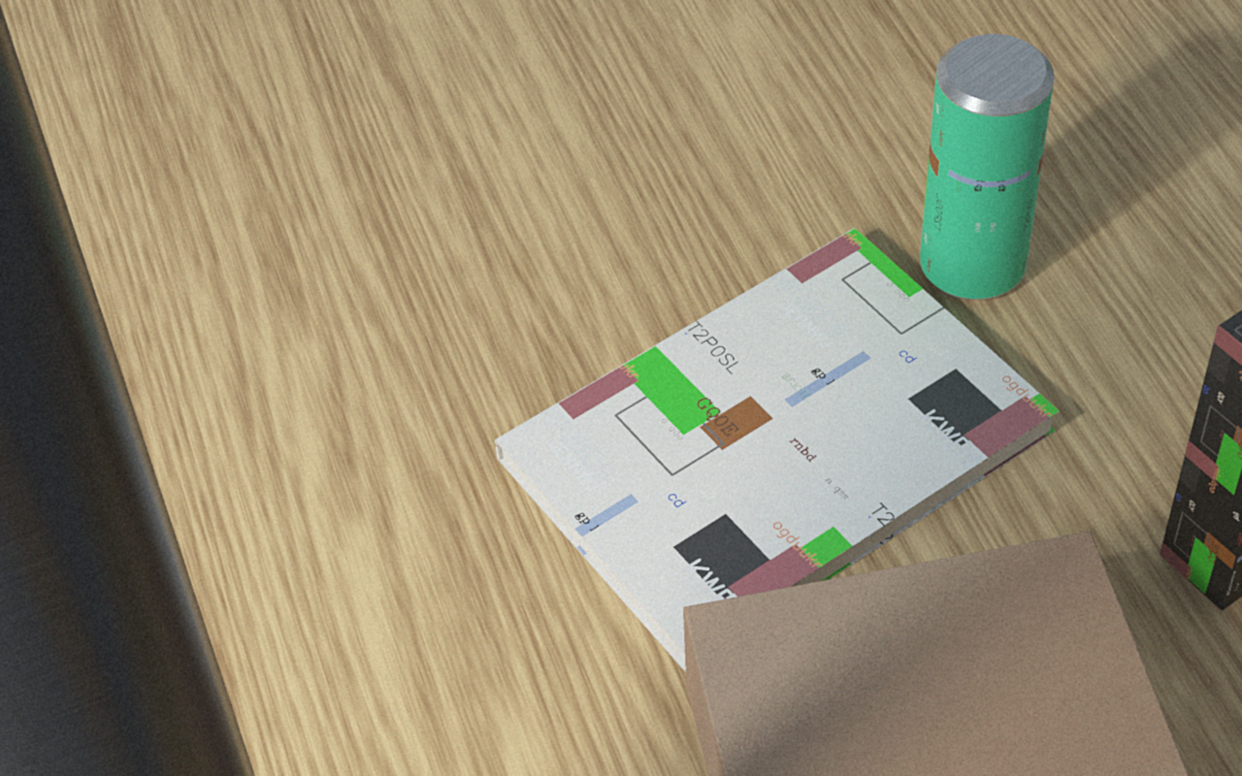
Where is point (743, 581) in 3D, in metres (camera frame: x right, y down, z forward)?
(0.054, 0.085, 0.978)

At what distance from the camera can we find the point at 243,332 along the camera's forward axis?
1.103m

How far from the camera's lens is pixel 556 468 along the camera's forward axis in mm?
1021

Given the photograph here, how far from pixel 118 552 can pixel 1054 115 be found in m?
0.761

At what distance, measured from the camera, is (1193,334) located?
1075 millimetres

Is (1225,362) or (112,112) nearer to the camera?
(1225,362)

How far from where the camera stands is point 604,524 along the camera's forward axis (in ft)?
3.282

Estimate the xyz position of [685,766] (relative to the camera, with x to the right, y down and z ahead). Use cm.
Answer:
(2.7, 16.1, 93.9)

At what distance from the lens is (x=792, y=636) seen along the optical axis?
0.903 meters

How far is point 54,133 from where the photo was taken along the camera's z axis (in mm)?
1198

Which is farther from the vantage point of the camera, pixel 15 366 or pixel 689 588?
pixel 689 588

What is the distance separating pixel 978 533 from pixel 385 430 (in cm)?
28.4

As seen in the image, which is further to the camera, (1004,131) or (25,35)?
(25,35)

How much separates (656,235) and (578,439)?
0.486 ft

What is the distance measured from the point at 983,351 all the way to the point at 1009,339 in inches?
1.20

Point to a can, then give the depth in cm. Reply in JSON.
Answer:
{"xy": [984, 164], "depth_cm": 101.6}

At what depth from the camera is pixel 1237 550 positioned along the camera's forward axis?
0.940 metres

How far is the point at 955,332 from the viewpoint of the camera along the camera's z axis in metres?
1.062
